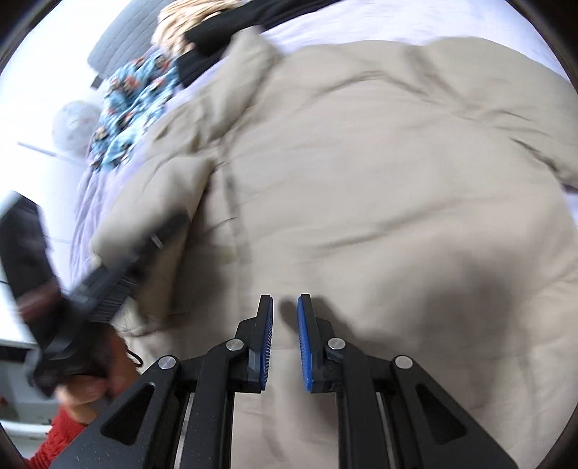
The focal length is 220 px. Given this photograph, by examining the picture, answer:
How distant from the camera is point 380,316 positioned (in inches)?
4.39

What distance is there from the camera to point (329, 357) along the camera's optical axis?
7.7cm

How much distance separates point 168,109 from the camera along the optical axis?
34.4 cm

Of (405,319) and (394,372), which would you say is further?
(405,319)

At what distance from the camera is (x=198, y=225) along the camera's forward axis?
0.667 feet

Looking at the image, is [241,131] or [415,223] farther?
[241,131]

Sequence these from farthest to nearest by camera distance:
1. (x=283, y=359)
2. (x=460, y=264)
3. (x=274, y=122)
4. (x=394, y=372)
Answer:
(x=274, y=122)
(x=283, y=359)
(x=460, y=264)
(x=394, y=372)

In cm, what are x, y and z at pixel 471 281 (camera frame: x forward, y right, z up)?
(8.7, 10.1, -1.8)

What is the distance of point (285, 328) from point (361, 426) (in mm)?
102

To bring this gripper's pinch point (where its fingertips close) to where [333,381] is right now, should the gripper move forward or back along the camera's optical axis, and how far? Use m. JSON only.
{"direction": "back", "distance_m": 0.062}

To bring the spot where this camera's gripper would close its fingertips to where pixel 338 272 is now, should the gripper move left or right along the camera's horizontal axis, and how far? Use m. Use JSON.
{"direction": "right", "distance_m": 0.032}

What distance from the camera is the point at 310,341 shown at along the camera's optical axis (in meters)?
0.086

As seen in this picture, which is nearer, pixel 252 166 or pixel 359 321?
pixel 359 321

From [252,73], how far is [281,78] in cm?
3.3

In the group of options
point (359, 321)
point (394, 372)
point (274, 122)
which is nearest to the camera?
point (394, 372)

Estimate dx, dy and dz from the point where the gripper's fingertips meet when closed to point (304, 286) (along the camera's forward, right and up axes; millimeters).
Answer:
(13, 13, 11)

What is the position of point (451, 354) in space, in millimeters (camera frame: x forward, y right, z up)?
(85, 91, -58)

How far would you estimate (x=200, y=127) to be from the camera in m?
0.215

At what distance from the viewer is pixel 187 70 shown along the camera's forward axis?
0.322 m

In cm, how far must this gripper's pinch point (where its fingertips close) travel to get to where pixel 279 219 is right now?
6.8

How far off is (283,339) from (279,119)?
0.185m

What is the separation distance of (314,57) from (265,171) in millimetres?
129

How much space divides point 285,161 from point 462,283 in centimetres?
15.3

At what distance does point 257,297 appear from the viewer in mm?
158

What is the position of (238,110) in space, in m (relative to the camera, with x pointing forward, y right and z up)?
(0.199, -0.047, 0.143)

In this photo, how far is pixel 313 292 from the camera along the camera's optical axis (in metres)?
0.138
